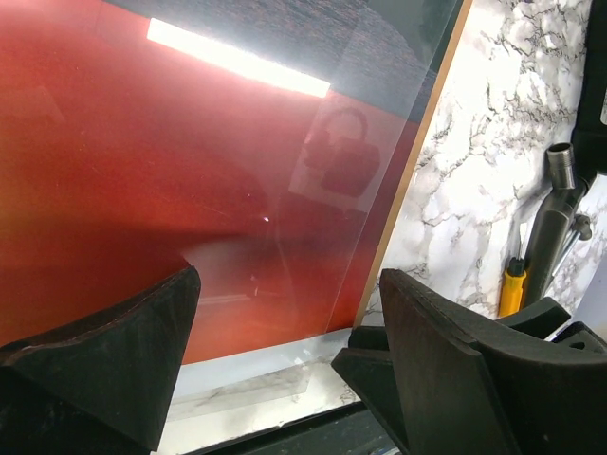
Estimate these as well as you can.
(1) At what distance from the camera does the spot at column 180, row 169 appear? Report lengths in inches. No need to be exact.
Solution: 5
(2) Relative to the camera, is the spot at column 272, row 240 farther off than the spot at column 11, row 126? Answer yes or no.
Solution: Yes
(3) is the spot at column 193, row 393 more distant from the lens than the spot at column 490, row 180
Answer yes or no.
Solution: No
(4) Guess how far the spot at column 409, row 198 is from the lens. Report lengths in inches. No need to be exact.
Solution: 9
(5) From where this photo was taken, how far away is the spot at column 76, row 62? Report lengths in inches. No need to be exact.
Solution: 4
